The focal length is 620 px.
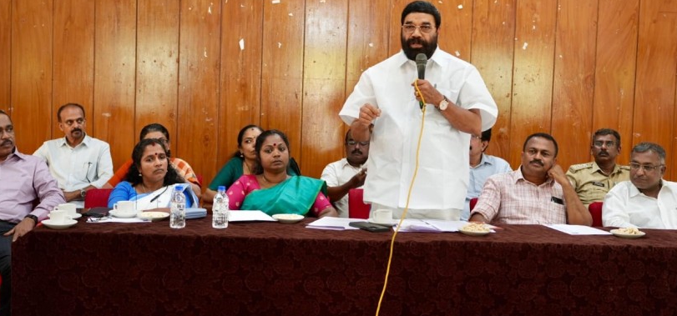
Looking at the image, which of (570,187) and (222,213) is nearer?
(222,213)

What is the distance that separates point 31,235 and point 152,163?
42.0 inches

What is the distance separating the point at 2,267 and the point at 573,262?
7.41 feet

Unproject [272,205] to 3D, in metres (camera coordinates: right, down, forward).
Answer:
(-0.32, 0.23, 3.00)

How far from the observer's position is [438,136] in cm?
250

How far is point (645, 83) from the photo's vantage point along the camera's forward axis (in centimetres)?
450

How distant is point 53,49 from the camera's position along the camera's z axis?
4.15 meters

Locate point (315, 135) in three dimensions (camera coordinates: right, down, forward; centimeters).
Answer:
(-17, -16, 439)

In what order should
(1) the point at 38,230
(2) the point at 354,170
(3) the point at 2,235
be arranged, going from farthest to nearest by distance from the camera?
(2) the point at 354,170
(3) the point at 2,235
(1) the point at 38,230

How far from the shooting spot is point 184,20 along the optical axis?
422cm

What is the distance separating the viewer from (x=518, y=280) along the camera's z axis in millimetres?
2088

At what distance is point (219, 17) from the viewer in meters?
4.24

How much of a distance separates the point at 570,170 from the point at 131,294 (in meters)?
2.90

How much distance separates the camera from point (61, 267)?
6.54 feet

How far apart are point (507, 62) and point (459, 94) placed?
1992 millimetres

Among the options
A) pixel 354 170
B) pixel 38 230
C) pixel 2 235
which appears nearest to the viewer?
pixel 38 230

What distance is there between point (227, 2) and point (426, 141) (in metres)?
2.29

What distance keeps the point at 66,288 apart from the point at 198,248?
1.48 ft

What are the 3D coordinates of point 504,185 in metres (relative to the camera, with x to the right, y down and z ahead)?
(0.80, 0.13, 3.09)

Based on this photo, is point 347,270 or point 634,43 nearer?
point 347,270

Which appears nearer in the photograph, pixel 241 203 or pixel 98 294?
pixel 98 294

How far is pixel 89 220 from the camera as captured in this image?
7.31 ft

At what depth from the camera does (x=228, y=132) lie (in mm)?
4339
